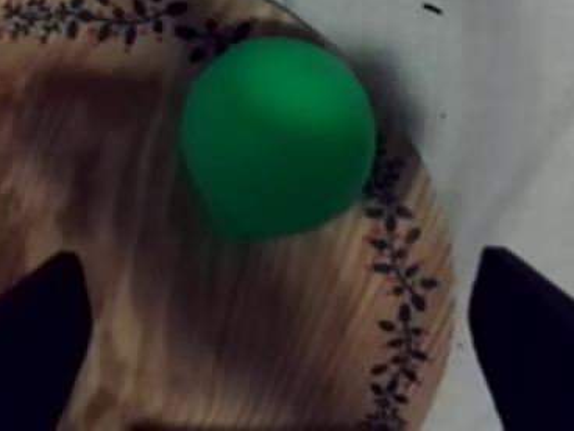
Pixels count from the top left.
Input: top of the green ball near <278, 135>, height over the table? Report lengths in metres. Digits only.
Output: 0.068
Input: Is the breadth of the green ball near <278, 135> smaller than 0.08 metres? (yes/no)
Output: yes
